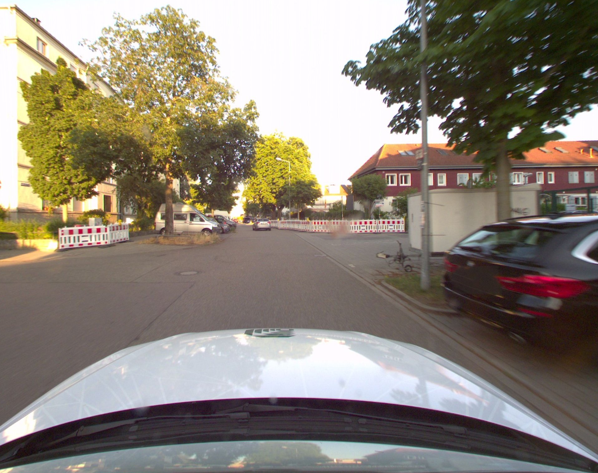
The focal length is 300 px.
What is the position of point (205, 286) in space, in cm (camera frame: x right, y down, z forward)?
(-201, 105, 634)

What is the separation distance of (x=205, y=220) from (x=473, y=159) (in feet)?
59.0

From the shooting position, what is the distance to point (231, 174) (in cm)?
2051

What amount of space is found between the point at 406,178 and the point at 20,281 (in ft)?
113

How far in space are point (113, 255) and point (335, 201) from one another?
59.3 meters

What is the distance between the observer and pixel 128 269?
843 cm

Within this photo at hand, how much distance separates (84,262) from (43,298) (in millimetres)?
5676

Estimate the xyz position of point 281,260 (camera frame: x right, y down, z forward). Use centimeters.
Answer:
(-66, 79, 1032)

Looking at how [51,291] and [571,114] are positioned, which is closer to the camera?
[51,291]

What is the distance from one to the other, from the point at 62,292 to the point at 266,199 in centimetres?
4633

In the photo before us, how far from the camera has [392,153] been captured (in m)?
33.1

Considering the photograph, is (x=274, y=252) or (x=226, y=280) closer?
(x=226, y=280)

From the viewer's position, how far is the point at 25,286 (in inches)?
252

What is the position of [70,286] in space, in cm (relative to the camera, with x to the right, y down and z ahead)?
(-527, 114, 647)

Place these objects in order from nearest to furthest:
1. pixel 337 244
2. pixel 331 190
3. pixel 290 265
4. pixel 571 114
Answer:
pixel 571 114, pixel 290 265, pixel 337 244, pixel 331 190

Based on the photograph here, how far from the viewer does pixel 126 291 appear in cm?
604

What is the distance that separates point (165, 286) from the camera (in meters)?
6.53

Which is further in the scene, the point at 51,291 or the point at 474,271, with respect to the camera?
the point at 51,291

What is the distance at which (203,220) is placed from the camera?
68.9 feet

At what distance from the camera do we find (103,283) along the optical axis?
6754mm

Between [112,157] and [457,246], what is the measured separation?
15100 mm

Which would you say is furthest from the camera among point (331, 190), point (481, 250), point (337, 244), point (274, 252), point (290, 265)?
point (331, 190)

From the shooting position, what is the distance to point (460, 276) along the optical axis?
4.02 meters
